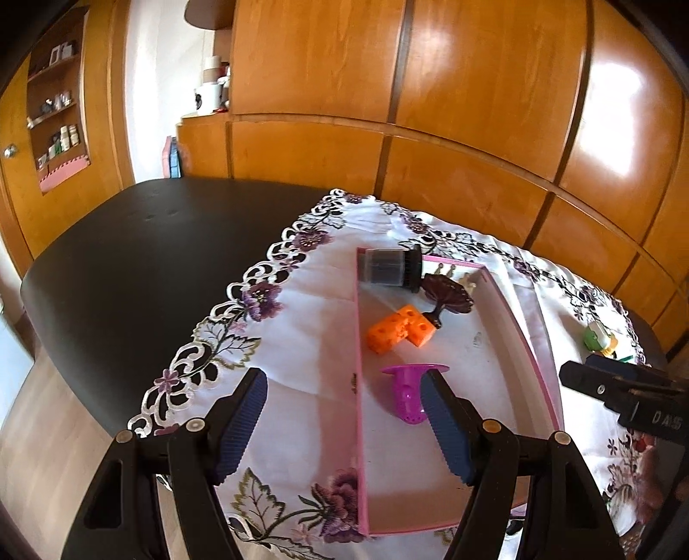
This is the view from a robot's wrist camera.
Q: Would the spot at (389, 154) be farther from the viewpoint than the spot at (448, 413)? Write 1 for yes and 0 for no.
A: 1
Q: Camera distance of the spot at (488, 349), in centimetres?
A: Depth: 26.3 cm.
Q: Where along the depth axis is the spot at (512, 299), counting from the camera, in centimetres?
A: It's about 34.4 cm away.
Q: The spot at (184, 166) vs the spot at (327, 265): is the first one farther from the camera? Write 1 for yes and 0 for no.
A: 1
Q: From this vantage point, how far off is the spot at (283, 435), in centimetres?
A: 18.4 cm, roughly.
Q: How distant is the spot at (327, 265) from the spot at (512, 299), in centimetres?
A: Best guess: 28.0 cm.
Q: how far between the spot at (184, 166) and the spot at (283, 435)
(Unit: centimetres)
A: That's roughly 84.0 cm.
